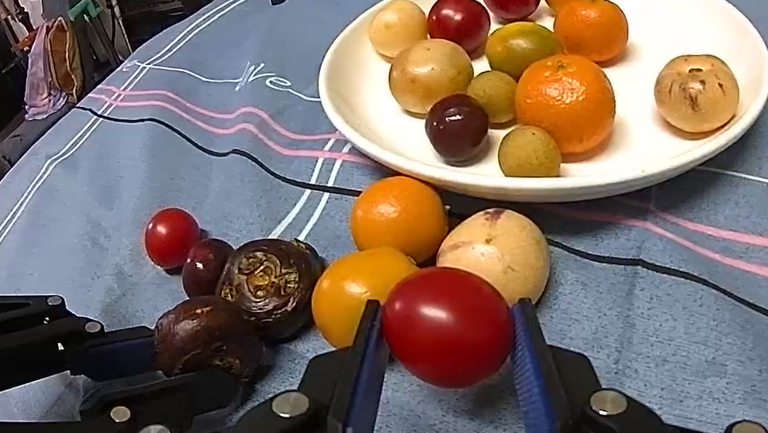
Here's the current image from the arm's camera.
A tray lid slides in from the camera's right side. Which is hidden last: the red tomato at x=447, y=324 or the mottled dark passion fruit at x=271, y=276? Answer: the mottled dark passion fruit
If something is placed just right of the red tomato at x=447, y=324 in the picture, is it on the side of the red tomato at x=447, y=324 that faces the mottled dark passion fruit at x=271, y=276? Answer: no
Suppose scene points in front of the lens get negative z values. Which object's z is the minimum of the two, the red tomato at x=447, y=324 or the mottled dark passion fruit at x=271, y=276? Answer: the mottled dark passion fruit
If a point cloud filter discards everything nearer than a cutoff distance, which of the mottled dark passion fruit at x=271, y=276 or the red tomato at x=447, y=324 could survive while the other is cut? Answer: the mottled dark passion fruit
